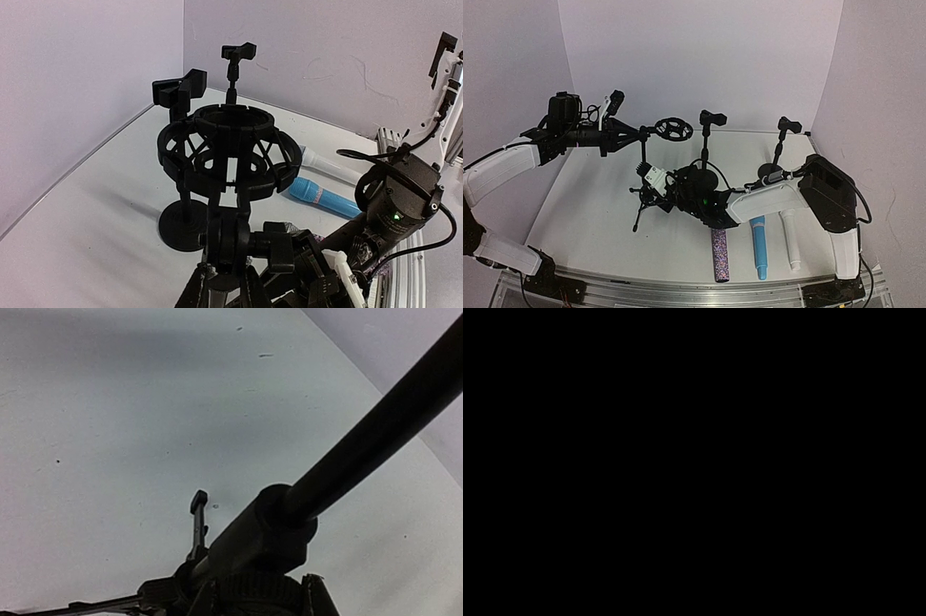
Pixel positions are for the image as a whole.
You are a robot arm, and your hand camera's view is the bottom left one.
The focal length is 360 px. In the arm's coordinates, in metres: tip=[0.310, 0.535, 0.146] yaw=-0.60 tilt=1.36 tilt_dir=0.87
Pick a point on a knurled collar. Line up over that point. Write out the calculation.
Knurled collar: at (261, 596)
Spot straight below the gripper: (259, 596)
Error right in the image ~ -0.005 m
Error up in the image ~ -0.006 m
Image right, in the arm's axes = (cos(yaw), sin(yaw)) = (cos(-0.60), sin(-0.60)) = (0.825, -0.565)
Image up, in the arm's axes = (-sin(yaw), cos(yaw)) = (0.565, 0.825)
Move = error right * image right + error up * image up = -0.005 * (0.825, -0.565) + (-0.006) * (0.565, 0.825) = (-0.008, -0.002) m
Target = tip + move = (0.310, 0.535) + (-0.008, -0.002) = (0.302, 0.533) m
Length of the move = sqrt((-0.008)**2 + (-0.002)**2) = 0.008 m
Lined up already (within 0.02 m)? 0.008 < 0.02, so yes
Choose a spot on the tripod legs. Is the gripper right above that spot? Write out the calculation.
Tripod legs: at (59, 614)
Spot straight below the gripper: (259, 596)
Error right in the image ~ -0.068 m
Error up in the image ~ 0.018 m (as if seen from straight overhead; perspective puts the point's pixel below the landing spot)
Image right, in the arm's axes = (cos(yaw), sin(yaw)) = (cos(-0.60), sin(-0.60)) = (0.825, -0.565)
Image up, in the arm's axes = (-sin(yaw), cos(yaw)) = (0.565, 0.825)
Move = error right * image right + error up * image up = -0.068 * (0.825, -0.565) + 0.018 * (0.565, 0.825) = (-0.046, 0.053) m
Target = tip + move = (0.310, 0.535) + (-0.046, 0.053) = (0.264, 0.588) m
Length of the move = sqrt((-0.046)**2 + 0.053**2) = 0.070 m
Lined up (within 0.02 m)? 0.070 >= 0.02, so no
